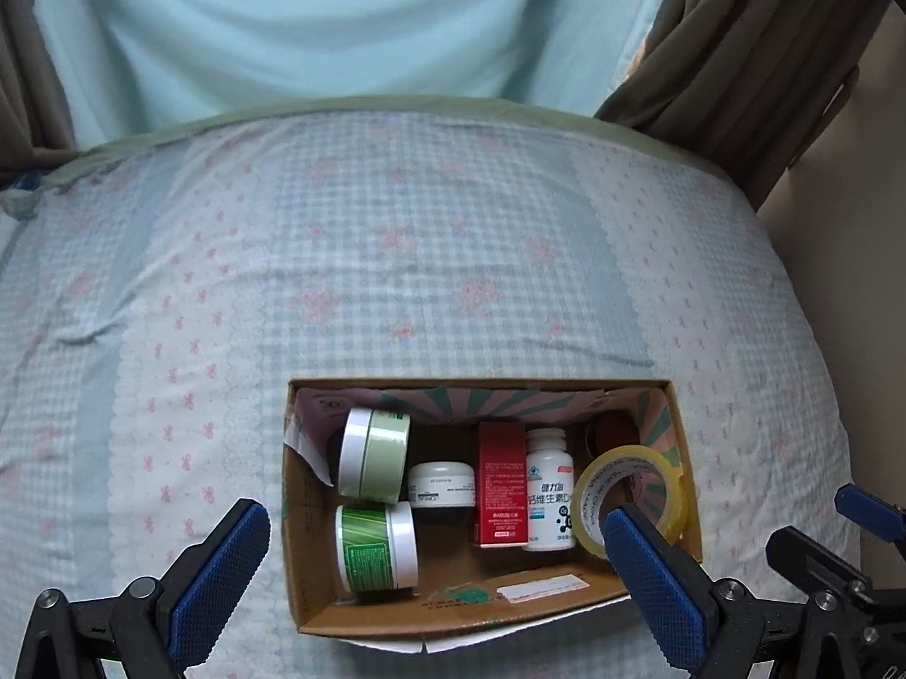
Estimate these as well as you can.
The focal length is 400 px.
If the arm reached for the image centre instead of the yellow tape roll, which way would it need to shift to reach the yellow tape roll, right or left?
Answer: right
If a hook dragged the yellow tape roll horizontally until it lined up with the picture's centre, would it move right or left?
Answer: left
